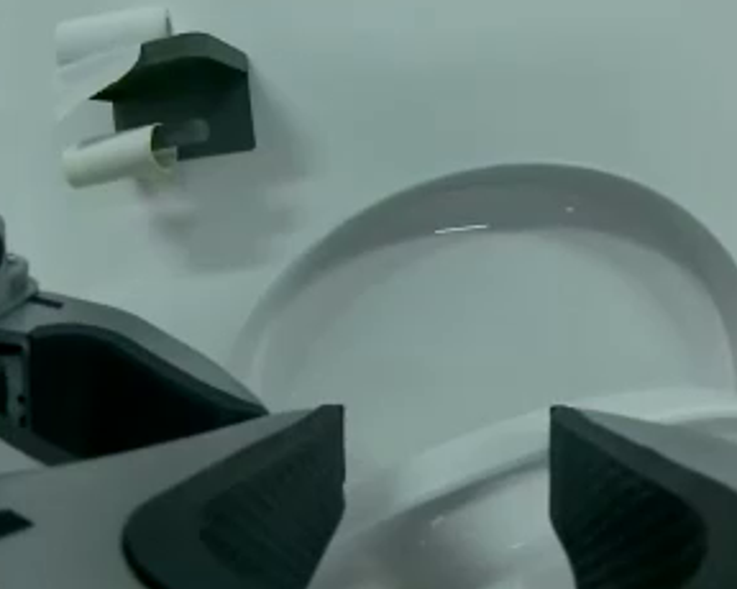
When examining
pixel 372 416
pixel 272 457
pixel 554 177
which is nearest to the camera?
pixel 272 457

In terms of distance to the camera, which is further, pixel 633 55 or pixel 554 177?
pixel 633 55

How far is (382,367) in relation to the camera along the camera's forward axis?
0.739 ft

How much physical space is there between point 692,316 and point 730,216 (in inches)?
11.48

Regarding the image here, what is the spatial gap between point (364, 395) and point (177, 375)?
10.9 centimetres

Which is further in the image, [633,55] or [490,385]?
[633,55]

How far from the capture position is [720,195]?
333 millimetres

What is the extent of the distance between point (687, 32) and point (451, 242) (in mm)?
401

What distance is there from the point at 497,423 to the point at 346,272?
0.129 m

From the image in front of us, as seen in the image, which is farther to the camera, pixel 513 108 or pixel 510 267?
pixel 513 108

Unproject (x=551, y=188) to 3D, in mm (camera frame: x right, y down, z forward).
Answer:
(96, -55, 183)

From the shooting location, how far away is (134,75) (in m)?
0.270

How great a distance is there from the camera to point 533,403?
224 mm

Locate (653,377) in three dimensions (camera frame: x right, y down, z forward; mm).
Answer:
(180, 62, 211)

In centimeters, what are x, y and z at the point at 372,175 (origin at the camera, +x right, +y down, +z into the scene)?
(0.2, -11.9, 37.8)

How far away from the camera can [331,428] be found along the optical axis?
0.362 ft

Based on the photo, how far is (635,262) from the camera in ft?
0.646

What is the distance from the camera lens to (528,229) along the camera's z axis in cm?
20.1

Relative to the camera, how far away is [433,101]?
13.54 inches

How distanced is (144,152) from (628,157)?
472 mm

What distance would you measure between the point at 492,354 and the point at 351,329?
0.083 metres

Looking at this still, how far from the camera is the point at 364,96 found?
351mm

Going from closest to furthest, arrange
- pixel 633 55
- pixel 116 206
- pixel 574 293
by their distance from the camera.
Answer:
1. pixel 574 293
2. pixel 633 55
3. pixel 116 206
